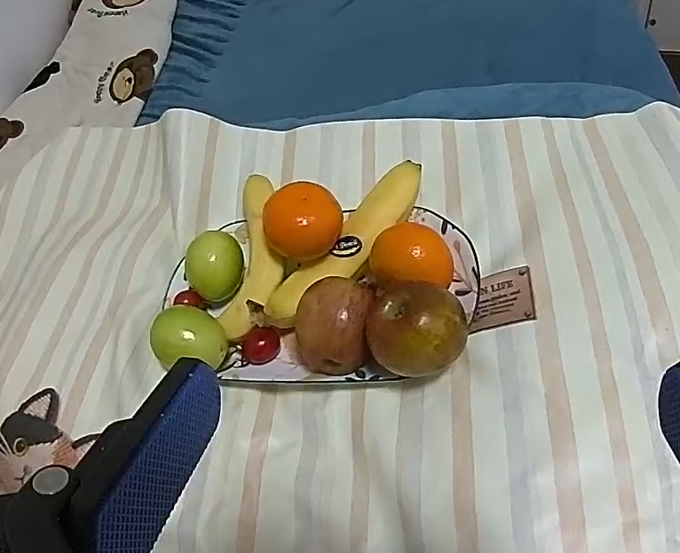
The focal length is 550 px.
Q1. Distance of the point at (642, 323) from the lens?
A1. approx. 33.0 cm

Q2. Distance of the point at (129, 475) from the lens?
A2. approx. 8.4 cm

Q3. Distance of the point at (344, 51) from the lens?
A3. approx. 113.4 cm

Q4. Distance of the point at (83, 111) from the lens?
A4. approx. 110.0 cm

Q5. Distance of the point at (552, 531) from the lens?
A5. approx. 28.7 cm

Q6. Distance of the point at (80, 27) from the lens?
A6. approx. 117.3 cm

